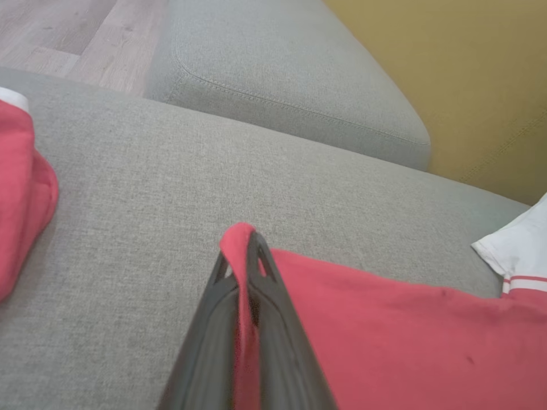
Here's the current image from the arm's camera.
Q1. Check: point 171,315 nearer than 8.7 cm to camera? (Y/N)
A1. N.

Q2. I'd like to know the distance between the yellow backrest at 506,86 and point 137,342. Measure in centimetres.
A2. 71.0 cm.

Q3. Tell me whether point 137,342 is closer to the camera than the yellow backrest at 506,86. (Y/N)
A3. Y.

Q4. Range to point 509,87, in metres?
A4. 0.542 m.

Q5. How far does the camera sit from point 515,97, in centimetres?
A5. 53.2 cm.

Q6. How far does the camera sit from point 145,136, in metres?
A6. 0.217 m.

